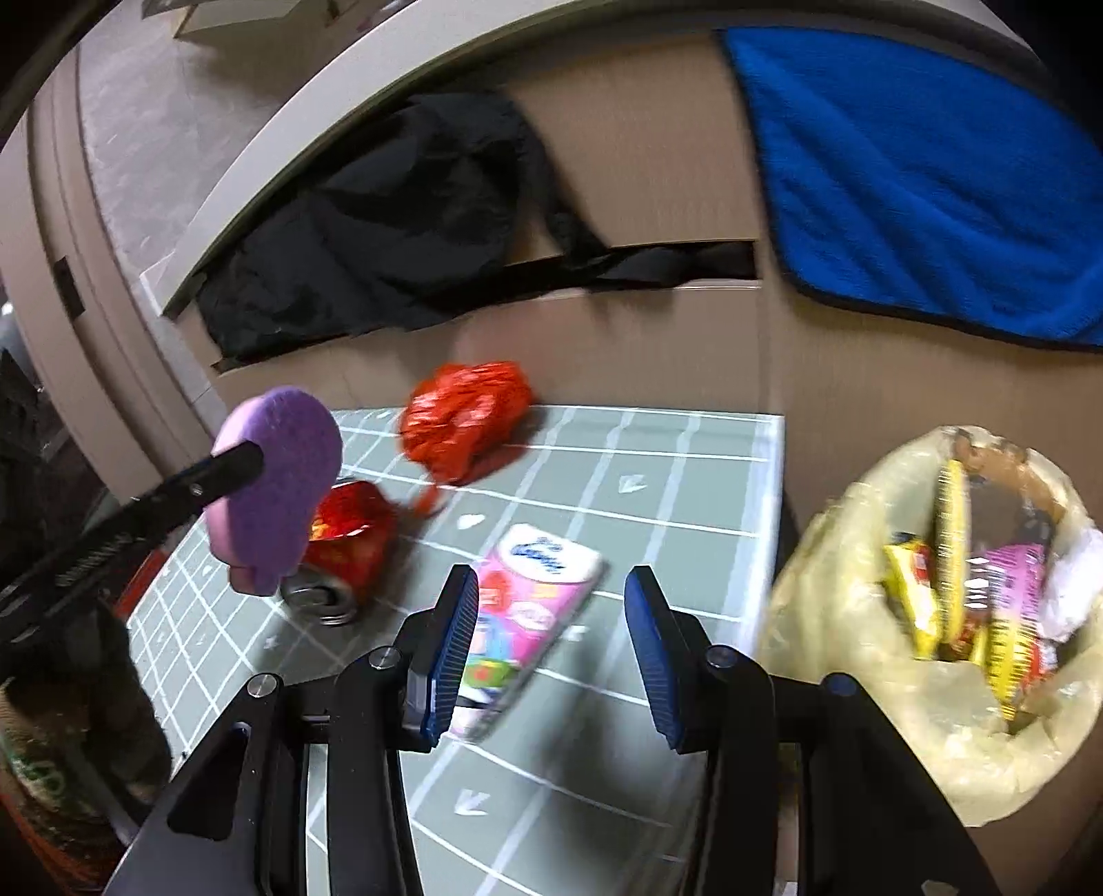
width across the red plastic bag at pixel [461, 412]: 6.9 centimetres.
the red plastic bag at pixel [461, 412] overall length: 10.1 centimetres.
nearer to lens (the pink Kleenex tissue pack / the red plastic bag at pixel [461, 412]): The pink Kleenex tissue pack.
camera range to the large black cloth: 27.6 centimetres.
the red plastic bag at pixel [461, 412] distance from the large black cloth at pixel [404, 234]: 15.2 centimetres.
